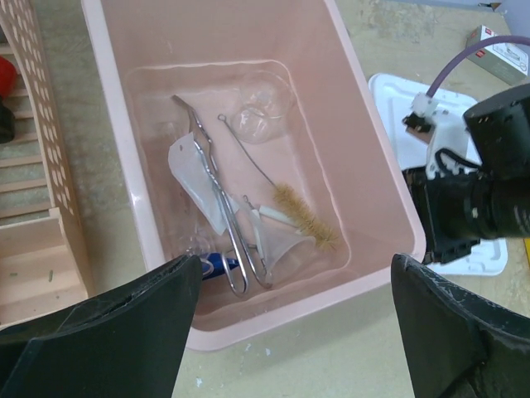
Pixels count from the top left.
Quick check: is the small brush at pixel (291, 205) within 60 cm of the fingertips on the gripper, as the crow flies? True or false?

True.

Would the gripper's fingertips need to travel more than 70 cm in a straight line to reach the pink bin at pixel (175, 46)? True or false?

False.

